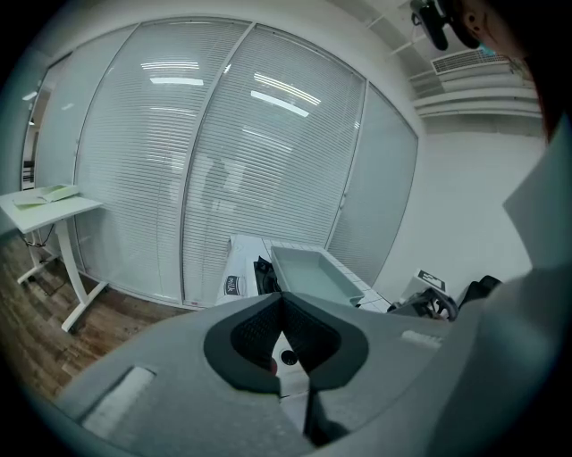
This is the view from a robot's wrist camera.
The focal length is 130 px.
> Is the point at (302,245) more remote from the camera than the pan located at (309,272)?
yes
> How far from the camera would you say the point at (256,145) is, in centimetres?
The point at (256,145) sits about 72.3 cm away.
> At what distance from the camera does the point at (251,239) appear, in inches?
It's about 30.6 in away.
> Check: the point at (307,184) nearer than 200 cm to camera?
yes
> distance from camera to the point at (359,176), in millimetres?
Around 974 mm.
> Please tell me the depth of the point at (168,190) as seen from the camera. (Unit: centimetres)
I'd say 64.4 cm.
